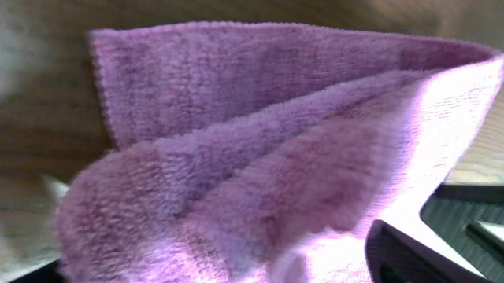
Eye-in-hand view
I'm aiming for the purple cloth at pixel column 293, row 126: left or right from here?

right

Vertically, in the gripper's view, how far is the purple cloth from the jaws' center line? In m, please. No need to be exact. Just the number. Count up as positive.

+0.04

